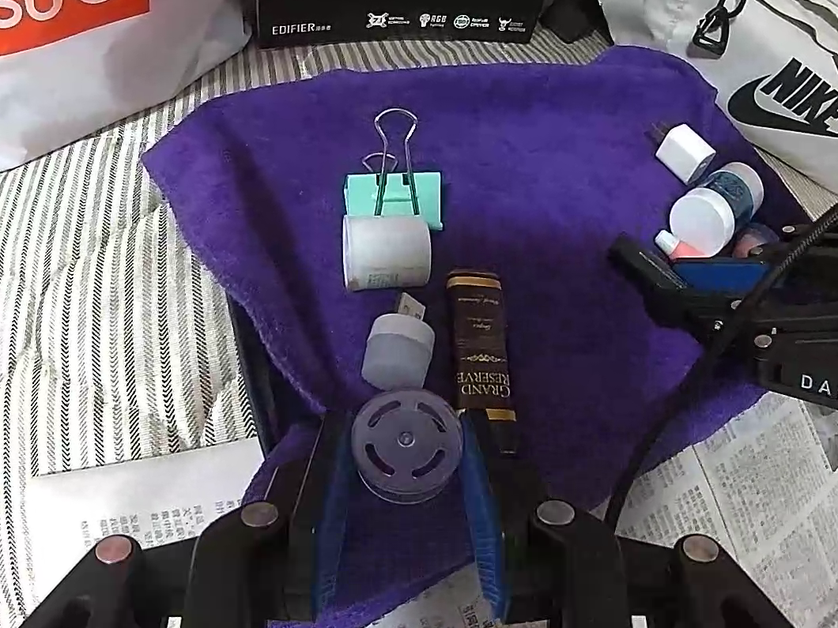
Query: To push the purple towel located at x=545, y=161 off the farther of the photo's left and right edges, which side of it do I poke, right or left?
Result: Right.
Query: The purple towel located at x=545, y=161 sits toward which compass direction, east or west, if this photo was taken with the camera level and looking north?
Result: East.
